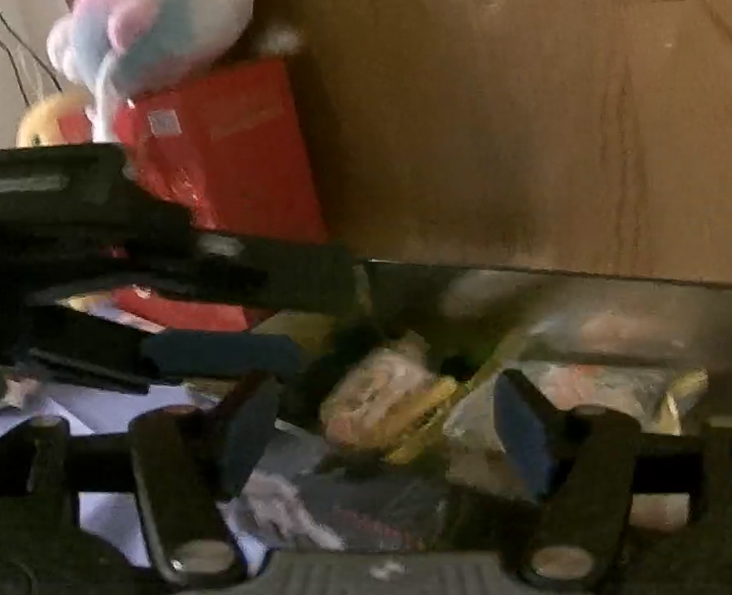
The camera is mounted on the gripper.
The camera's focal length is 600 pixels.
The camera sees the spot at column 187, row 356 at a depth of 201 millimeters.
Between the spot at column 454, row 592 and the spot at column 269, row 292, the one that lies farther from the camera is the spot at column 269, row 292.
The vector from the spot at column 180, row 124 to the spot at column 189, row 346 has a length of 208 millimeters.
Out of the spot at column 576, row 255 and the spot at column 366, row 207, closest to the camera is the spot at column 576, row 255.
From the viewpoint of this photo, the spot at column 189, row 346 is 202 millimeters away.
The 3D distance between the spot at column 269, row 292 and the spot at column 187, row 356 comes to 78 millimeters.
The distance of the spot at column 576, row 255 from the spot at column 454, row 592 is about 363 millimeters.
